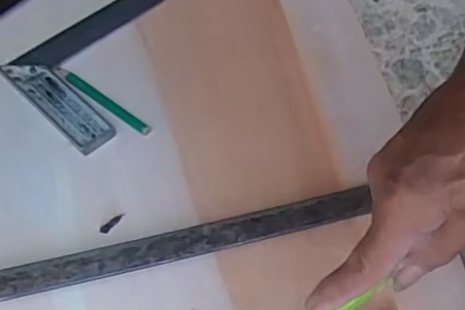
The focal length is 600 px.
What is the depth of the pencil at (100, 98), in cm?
64.1
